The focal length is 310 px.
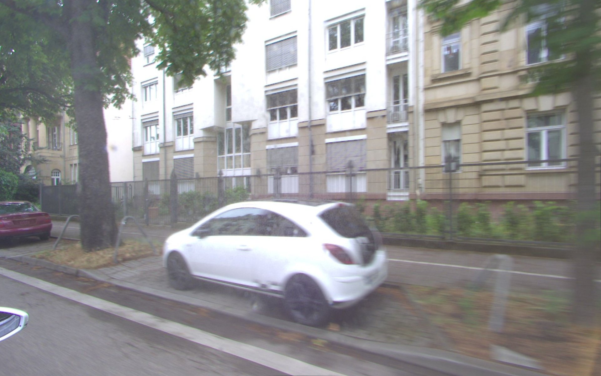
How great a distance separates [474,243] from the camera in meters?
7.04

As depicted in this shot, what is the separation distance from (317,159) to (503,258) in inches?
410

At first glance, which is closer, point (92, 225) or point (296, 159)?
point (92, 225)

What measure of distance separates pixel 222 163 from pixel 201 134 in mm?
2414

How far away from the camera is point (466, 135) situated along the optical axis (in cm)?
1234

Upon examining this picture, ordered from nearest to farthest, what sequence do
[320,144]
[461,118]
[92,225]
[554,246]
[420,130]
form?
1. [554,246]
2. [92,225]
3. [461,118]
4. [420,130]
5. [320,144]

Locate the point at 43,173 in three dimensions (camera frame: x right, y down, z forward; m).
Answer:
(-24.28, -1.35, 29.10)

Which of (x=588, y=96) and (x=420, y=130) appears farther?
(x=420, y=130)

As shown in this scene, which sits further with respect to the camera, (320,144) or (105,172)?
(320,144)

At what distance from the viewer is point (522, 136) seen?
36.8ft

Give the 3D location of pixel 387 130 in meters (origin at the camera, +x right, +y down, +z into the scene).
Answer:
(3.92, -2.52, 13.99)

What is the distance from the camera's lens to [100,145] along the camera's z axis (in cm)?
748

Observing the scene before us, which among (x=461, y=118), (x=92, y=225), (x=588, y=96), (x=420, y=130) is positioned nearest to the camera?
(x=588, y=96)

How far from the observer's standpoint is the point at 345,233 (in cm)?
394

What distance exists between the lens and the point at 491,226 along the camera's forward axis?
23.9 ft

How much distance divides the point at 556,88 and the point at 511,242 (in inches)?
234

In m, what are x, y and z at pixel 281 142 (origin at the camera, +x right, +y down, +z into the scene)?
(-1.03, -2.38, 17.00)

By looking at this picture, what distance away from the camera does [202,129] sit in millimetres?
20234

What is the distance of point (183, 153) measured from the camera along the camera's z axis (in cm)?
2132

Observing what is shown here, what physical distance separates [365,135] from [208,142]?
10.8 m

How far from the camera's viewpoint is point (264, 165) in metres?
17.6

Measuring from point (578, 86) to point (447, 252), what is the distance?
15.2ft

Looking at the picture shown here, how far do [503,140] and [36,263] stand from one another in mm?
14894
